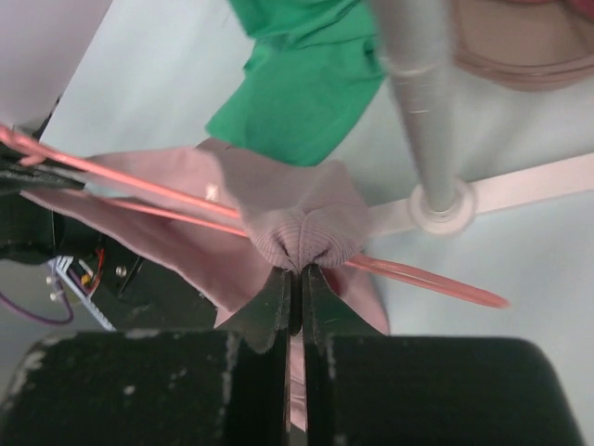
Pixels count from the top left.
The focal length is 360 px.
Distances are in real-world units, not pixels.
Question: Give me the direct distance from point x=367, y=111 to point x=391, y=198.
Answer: Roughly 10.1 cm.

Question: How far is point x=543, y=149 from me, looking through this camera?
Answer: Roughly 32.4 cm from the viewpoint.

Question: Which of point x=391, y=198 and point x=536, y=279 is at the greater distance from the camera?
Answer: Point x=391, y=198 is farther.

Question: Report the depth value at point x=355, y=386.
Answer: Looks like 3.1 cm.

